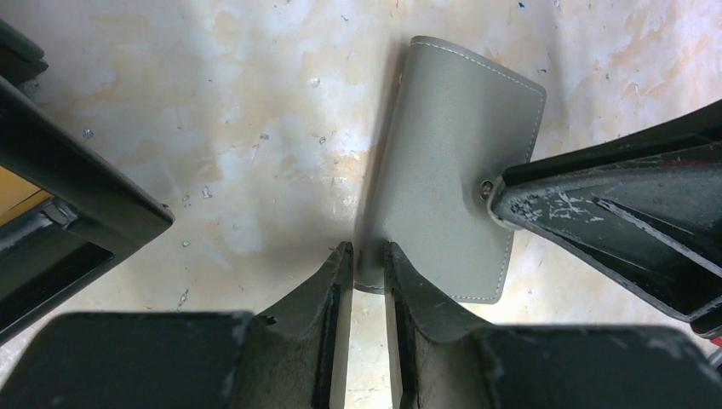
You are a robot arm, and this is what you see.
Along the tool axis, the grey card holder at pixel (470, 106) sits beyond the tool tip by 2.0 in.
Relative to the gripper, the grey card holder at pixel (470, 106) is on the right.
